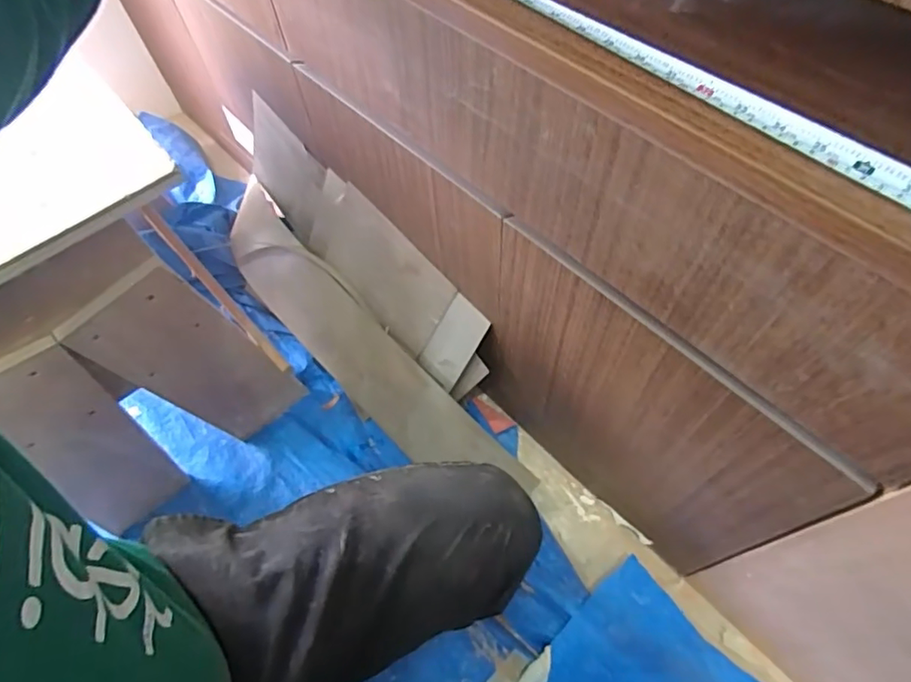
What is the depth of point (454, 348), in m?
0.807
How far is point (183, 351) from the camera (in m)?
0.784
